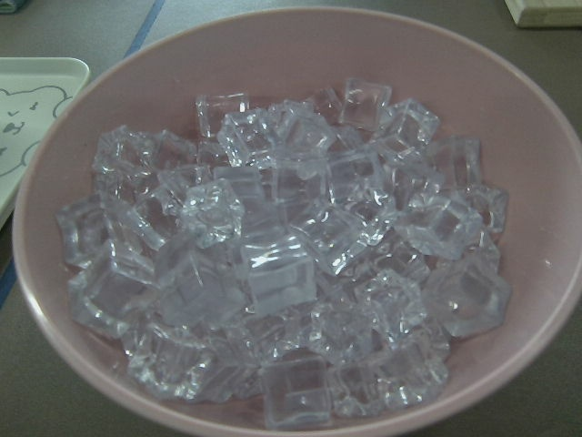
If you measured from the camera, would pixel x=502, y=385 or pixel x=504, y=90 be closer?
pixel x=502, y=385
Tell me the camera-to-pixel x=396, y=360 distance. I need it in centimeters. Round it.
15 centimeters
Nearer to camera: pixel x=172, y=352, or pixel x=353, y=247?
pixel x=172, y=352
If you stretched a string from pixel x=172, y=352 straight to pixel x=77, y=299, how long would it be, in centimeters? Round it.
4 centimeters
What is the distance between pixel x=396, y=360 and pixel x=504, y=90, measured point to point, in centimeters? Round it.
12 centimeters
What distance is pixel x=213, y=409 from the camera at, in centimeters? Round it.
15 centimeters
